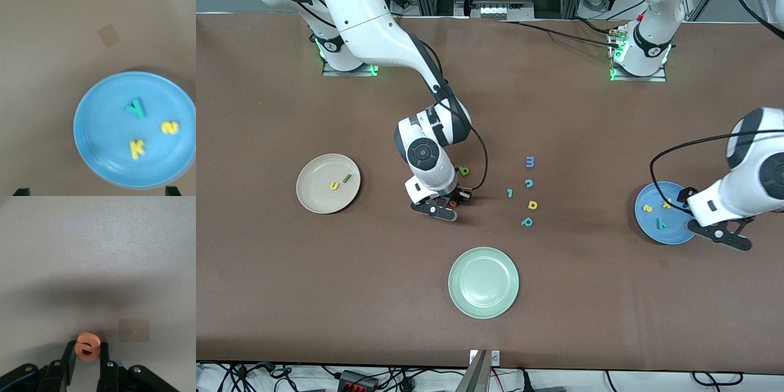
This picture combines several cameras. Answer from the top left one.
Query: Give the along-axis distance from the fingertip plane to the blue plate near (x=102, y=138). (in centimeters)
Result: 21.9 cm.
